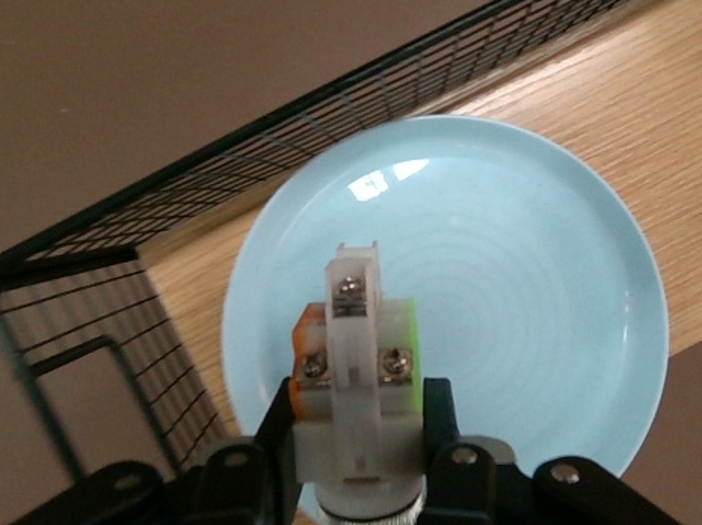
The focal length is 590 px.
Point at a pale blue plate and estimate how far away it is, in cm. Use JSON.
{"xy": [527, 267], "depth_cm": 25.9}
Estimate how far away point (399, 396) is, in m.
0.14
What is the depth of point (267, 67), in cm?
41.6
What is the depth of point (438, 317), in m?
0.26
